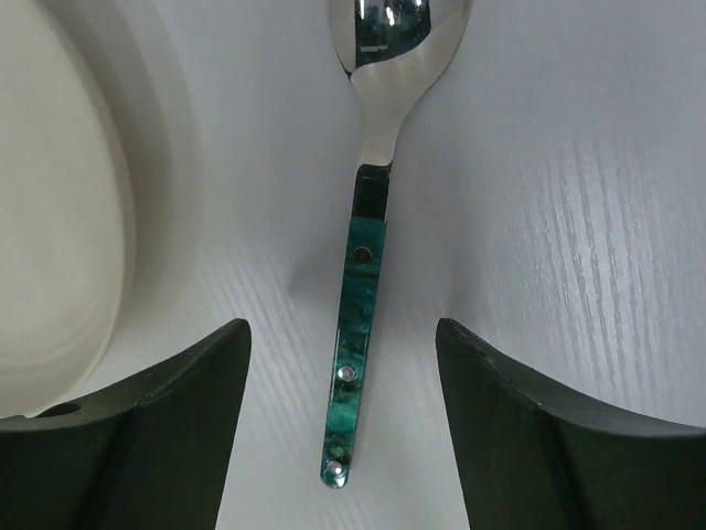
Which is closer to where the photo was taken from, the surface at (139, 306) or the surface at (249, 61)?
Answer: the surface at (249, 61)
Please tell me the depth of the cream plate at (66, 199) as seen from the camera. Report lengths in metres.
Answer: 0.167 metres
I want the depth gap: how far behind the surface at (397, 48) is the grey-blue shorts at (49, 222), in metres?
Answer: no grey-blue shorts in this image
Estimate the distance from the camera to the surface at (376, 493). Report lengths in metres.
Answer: 0.183 metres
